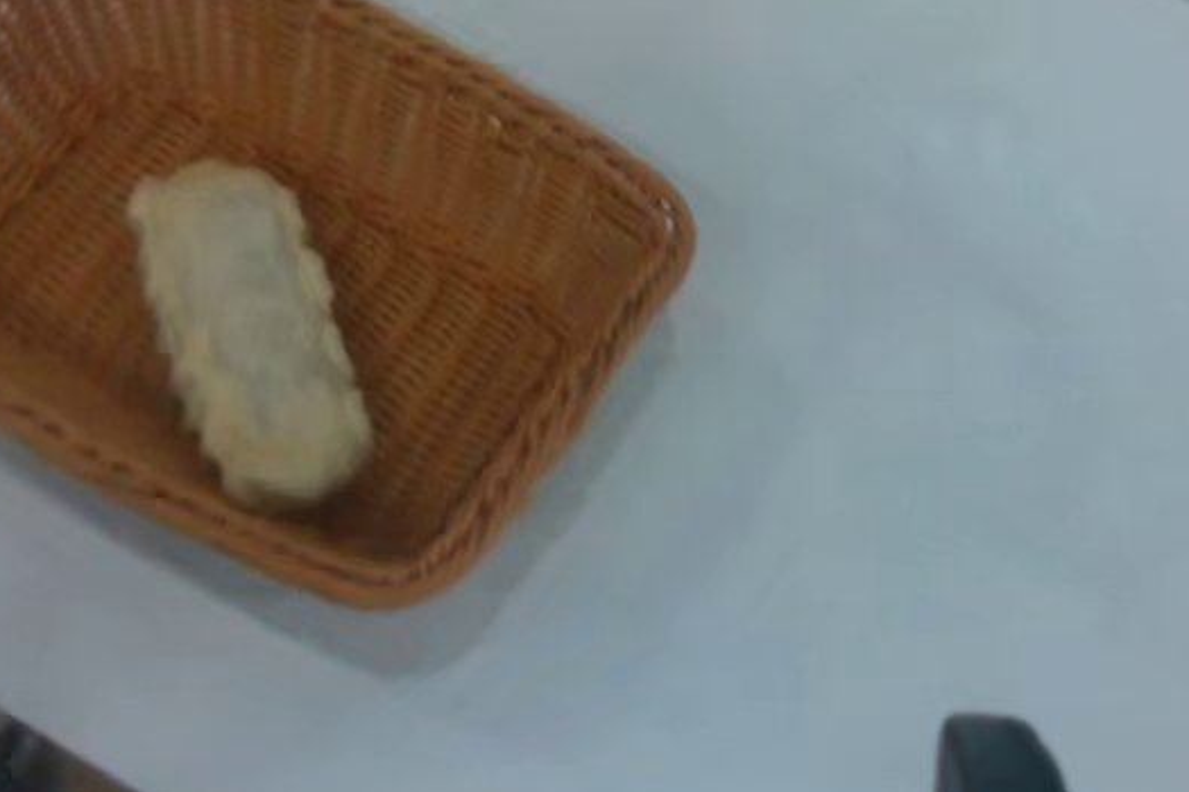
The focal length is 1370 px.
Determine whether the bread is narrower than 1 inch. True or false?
false
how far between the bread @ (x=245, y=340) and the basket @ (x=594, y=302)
5.1 inches
